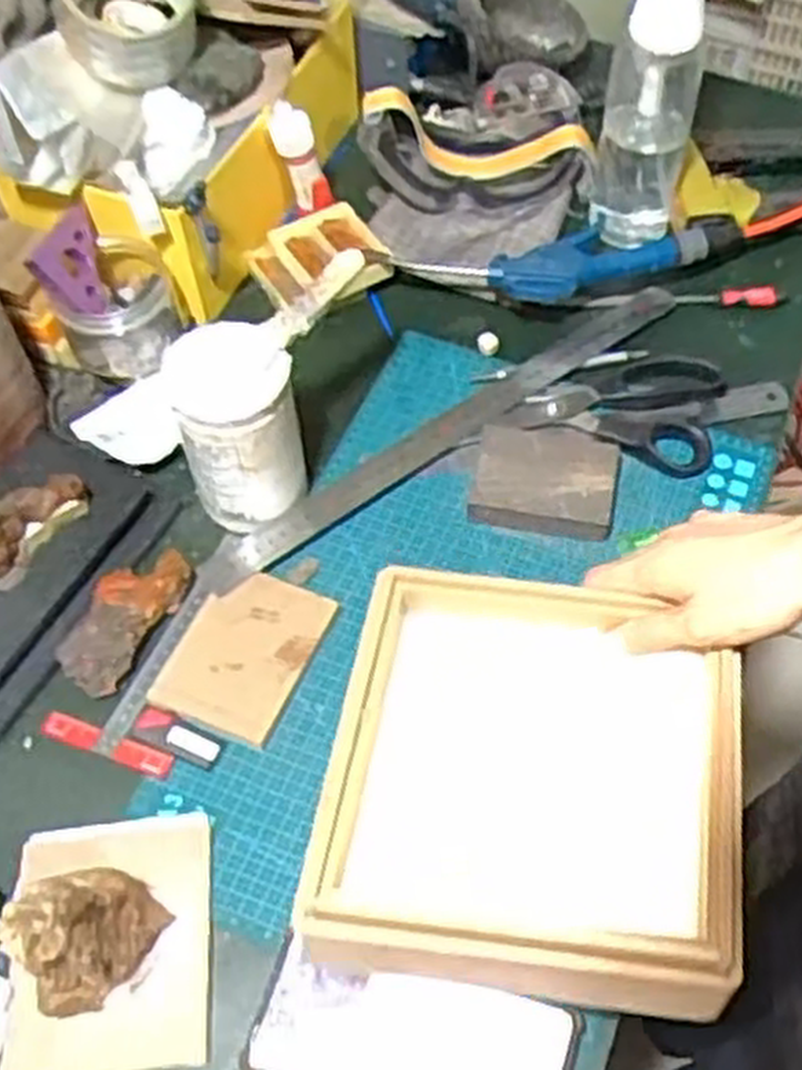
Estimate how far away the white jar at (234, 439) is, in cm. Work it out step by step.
Opposite edges: (208, 324), (270, 522)
Physical size ≈ 13.4 cm
Apparent size = sqrt((270 - 208)^2 + (522 - 324)^2) = 207 px
Focal length ≈ 1080 px
Depth = focal length * physical size / apparent size = 1080 * 13.4 / 207 = 69.9 cm
